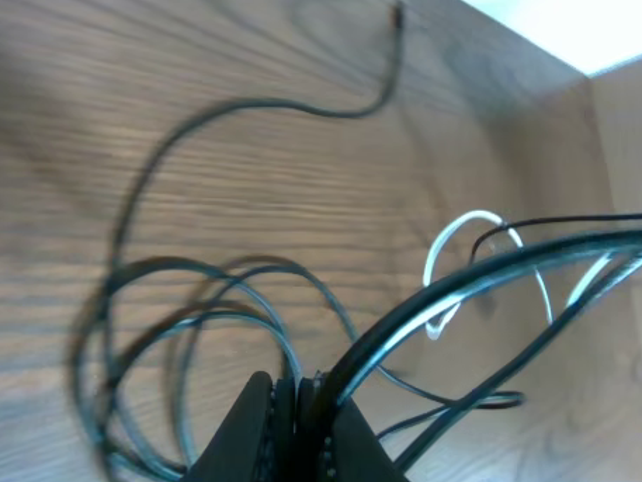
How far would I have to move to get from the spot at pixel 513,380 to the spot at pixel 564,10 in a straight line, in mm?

About 523 mm.

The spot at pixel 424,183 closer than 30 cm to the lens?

No.

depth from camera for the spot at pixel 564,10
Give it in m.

About 0.663 m.

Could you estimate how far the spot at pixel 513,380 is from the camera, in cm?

About 51.5 cm.

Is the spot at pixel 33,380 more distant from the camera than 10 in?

No.

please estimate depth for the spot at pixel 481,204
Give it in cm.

About 52.4 cm.

